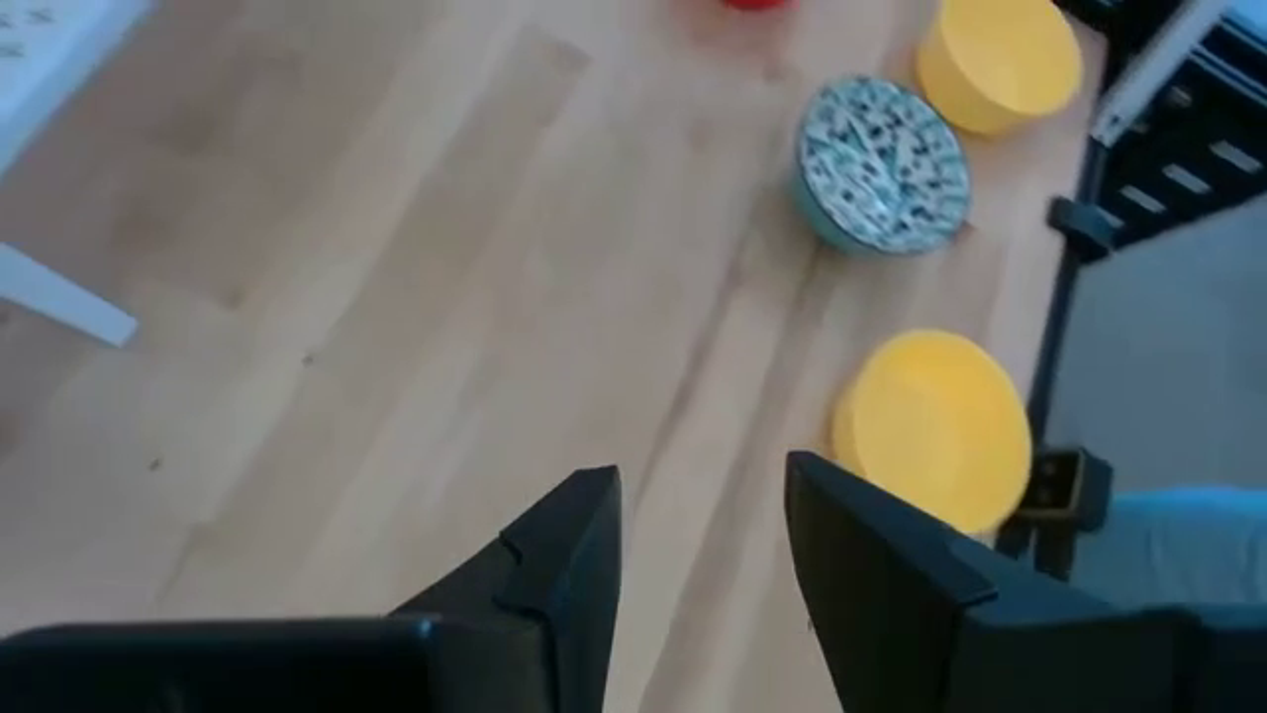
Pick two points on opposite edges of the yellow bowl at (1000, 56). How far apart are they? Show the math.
Physical size ≈ 12.1 cm
Opposite edges: (917, 67), (1081, 67)
Apparent size = 1081 − 917 = 164 px
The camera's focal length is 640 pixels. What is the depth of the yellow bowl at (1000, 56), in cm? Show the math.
Distance = focal length × physical size ÷ apparent size = 640 × 12.1 ÷ 164 = 47.2 cm
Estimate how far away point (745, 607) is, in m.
0.361
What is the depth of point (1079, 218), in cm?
48.7
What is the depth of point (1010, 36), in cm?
48.7
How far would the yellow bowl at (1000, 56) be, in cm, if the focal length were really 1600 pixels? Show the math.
Distance = focal length × physical size ÷ apparent size = 1600 × 12.1 ÷ 164 = 118.0 cm
